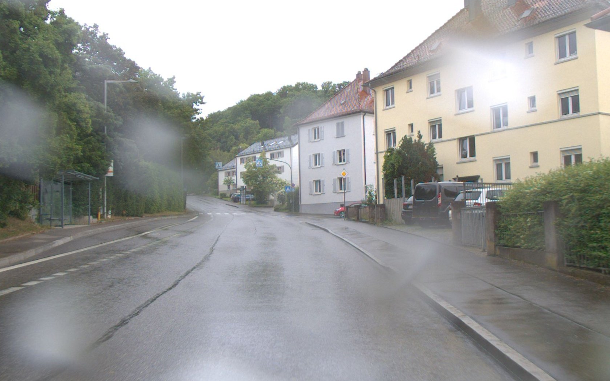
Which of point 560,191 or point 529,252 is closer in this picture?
point 560,191

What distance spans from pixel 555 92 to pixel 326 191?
34473mm

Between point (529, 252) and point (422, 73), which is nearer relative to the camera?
point (529, 252)

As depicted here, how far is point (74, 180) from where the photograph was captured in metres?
30.9

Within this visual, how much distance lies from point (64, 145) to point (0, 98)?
9.58 ft

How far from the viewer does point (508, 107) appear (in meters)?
33.6

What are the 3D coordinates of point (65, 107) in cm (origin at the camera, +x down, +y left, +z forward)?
(-274, 831, 2032)

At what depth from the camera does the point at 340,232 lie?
24815 mm

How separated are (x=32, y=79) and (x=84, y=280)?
351 inches

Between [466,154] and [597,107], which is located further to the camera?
[466,154]

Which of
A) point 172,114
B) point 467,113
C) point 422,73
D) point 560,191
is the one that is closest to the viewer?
point 560,191

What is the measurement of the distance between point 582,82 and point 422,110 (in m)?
10.7

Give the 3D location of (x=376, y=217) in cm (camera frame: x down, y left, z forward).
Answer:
(136, -372, 3093)

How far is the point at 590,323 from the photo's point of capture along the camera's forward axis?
630 centimetres

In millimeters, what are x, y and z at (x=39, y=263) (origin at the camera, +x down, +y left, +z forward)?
(1618, 6203, 13660)

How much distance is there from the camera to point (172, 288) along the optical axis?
9.79 metres

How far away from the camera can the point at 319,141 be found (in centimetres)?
6337

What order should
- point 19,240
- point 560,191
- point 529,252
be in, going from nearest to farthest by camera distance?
point 560,191 < point 529,252 < point 19,240

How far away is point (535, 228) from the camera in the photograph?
38.6 feet

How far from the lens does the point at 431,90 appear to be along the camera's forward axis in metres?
37.4

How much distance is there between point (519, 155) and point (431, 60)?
27.6ft

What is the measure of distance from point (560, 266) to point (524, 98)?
23036mm

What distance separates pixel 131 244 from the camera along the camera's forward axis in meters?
19.2
